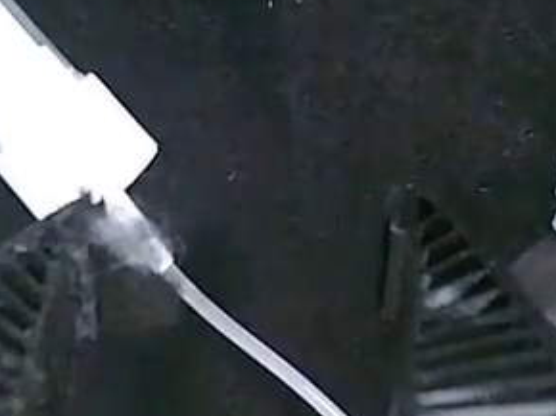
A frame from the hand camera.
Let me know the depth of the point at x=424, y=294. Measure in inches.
4 inches
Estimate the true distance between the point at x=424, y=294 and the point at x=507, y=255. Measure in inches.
3 inches
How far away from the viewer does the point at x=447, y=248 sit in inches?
5 inches
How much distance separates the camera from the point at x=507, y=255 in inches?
7 inches
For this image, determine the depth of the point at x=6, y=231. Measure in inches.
6 inches
